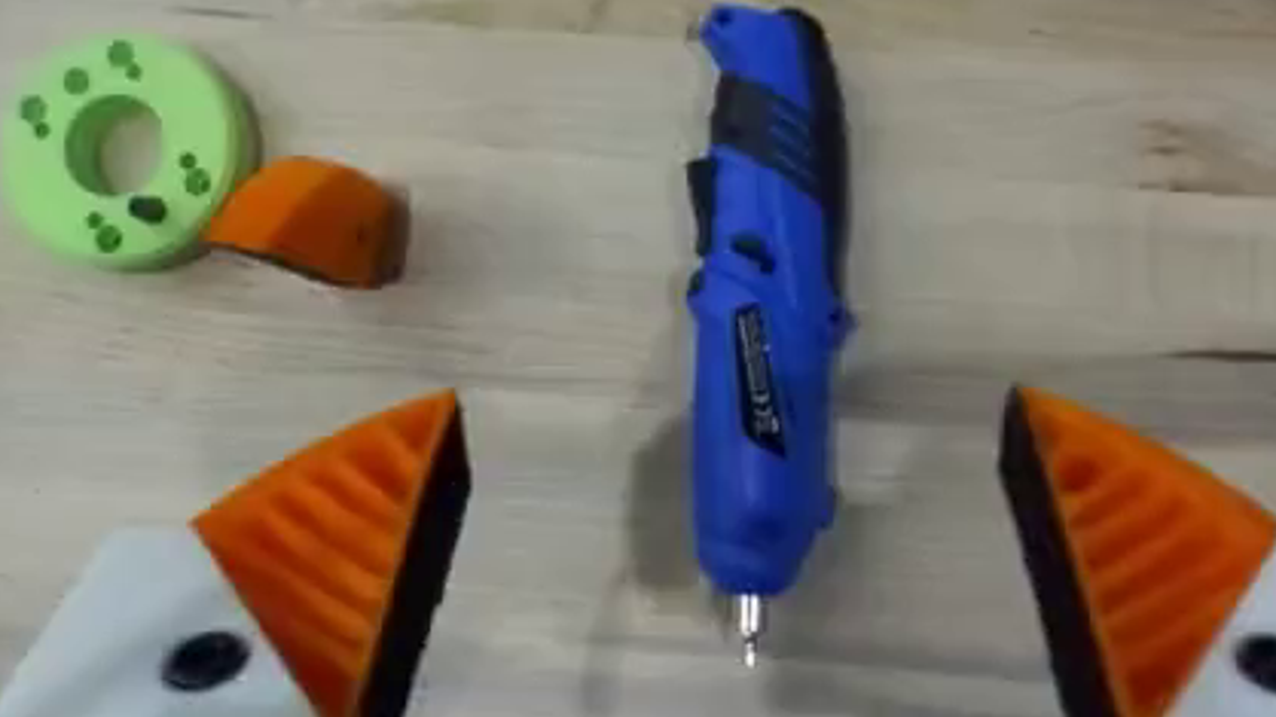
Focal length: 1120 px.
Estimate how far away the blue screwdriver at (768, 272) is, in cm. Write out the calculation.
Real size ≈ 20.0 cm
Endpoints: (764, 9), (774, 595)
Apparent size = √((774 − 764)² + (595 − 9)²) = 586 px
Distance from the camera = focal length × real size / apparent size = 1120 × 20.0 / 586 = 38.2 cm
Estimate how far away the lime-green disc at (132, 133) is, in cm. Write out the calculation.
Real size ≈ 8.8 cm
Endpoints: (48, 247), (193, 54)
Apparent size = √((193 − 48)² + (247 − 54)²) = 241 px
Distance from the camera = focal length × real size / apparent size = 1120 × 8.8 / 241 = 40.9 cm
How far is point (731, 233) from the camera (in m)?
0.378
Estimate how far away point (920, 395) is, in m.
0.408
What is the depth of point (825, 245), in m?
0.381
